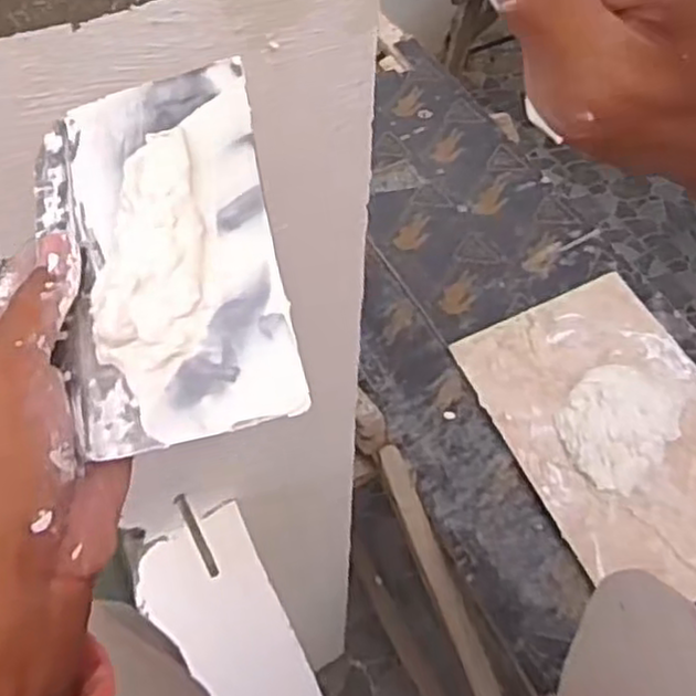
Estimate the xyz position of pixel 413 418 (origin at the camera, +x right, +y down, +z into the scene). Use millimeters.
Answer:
(106, 102, 1380)

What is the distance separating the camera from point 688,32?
0.567 ft

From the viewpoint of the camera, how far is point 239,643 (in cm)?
87.9

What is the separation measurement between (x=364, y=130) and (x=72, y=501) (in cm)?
35.8

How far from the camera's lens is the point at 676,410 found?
54.09 inches

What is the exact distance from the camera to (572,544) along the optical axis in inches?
51.19

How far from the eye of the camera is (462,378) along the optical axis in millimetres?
1401

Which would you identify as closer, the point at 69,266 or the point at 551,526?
the point at 69,266

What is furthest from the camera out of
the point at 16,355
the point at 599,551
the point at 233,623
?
the point at 599,551

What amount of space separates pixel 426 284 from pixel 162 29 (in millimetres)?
1139

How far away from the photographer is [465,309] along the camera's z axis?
4.776 feet

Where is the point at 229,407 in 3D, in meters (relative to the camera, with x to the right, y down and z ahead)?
(-0.042, 0.017, 0.274)

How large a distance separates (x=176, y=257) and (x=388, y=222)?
127.9 cm

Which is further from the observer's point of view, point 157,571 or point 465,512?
point 465,512

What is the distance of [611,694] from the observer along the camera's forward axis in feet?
2.368

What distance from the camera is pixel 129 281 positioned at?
0.903ft

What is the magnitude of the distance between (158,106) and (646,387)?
1231 millimetres

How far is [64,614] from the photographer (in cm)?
28.6

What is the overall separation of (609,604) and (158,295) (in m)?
0.693

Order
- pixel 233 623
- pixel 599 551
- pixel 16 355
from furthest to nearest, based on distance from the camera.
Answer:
pixel 599 551 > pixel 233 623 > pixel 16 355

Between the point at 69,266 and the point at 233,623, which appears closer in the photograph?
the point at 69,266

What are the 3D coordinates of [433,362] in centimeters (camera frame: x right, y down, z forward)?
(14.7, 1.2, 142.7)

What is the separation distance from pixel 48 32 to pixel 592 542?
1.157 metres
